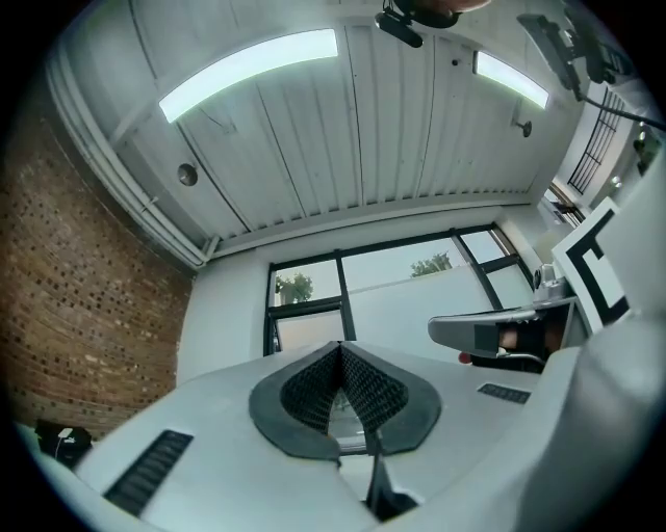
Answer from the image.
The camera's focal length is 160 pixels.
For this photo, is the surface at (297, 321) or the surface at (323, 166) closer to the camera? surface at (323, 166)
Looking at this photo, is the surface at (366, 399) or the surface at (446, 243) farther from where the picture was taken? surface at (446, 243)
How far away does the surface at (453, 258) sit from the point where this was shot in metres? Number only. 1.79
